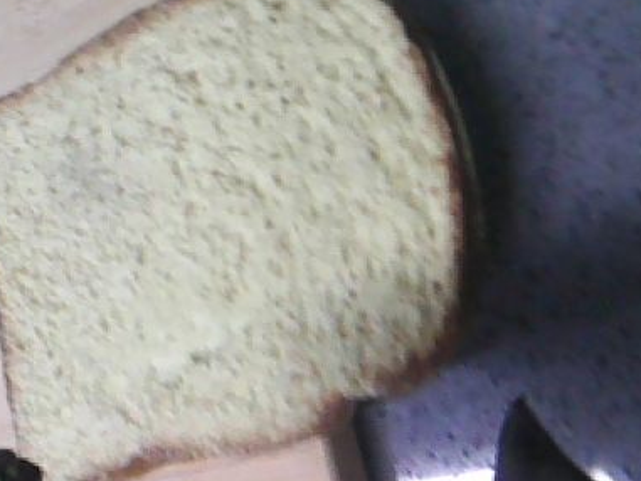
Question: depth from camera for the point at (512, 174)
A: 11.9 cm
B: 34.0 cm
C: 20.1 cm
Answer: C

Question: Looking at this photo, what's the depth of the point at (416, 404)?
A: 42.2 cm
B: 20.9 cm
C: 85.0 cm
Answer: B

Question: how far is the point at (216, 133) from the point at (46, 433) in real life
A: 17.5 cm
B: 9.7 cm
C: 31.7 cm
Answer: B

